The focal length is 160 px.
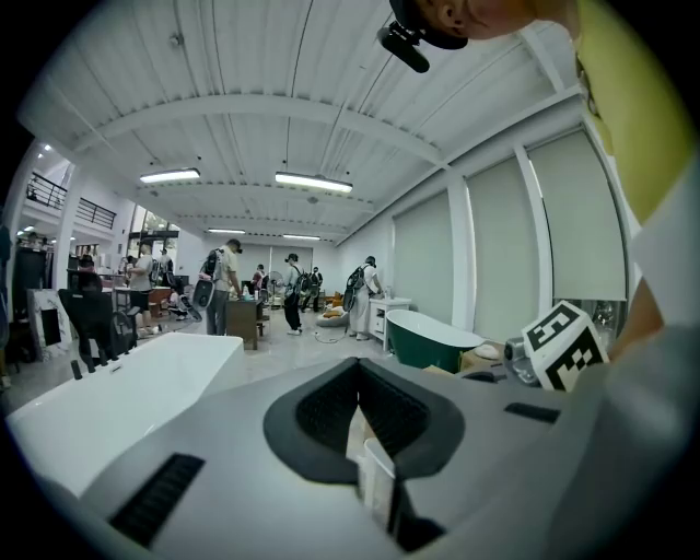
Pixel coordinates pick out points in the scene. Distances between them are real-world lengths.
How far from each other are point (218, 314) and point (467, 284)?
10.965 feet

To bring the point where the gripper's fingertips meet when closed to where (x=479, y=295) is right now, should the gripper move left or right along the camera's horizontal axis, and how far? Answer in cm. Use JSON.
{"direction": "right", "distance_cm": 158.4}

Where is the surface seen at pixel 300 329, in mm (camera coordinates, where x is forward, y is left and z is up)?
(3221, 1083, -1048)

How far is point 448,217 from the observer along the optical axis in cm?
219.5

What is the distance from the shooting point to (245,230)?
4.210 m

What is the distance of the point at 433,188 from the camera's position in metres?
2.296

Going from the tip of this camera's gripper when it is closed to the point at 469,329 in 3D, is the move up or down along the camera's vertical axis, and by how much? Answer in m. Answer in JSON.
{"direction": "down", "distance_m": 0.591}

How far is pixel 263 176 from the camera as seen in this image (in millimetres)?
2447

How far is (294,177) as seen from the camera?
2.097 m

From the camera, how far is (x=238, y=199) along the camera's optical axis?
3.102m

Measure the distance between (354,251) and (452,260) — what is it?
3.204 metres

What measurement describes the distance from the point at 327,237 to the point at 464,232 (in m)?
3.966

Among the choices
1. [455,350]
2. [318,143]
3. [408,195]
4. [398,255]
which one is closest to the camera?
[455,350]

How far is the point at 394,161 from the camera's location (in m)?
2.168

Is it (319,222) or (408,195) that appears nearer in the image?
(408,195)

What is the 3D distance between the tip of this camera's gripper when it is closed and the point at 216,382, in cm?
95.2

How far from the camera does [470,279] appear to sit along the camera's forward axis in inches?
71.00

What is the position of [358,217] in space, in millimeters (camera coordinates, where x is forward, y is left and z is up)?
(4327, -140, 1681)

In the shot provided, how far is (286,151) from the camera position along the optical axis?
6.309 ft

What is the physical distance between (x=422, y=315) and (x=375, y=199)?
2617 mm

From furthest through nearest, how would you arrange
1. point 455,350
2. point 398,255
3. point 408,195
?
point 398,255
point 408,195
point 455,350

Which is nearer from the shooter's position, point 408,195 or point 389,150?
point 389,150

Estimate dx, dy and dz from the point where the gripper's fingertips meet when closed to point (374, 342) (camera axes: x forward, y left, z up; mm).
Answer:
(2737, -380, -1103)

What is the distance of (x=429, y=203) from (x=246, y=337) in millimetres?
3610

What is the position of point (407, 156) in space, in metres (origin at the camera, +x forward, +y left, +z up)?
(2.039, -0.797, 1.793)

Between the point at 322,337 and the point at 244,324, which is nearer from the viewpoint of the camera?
the point at 244,324

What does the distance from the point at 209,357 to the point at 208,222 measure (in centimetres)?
491.3
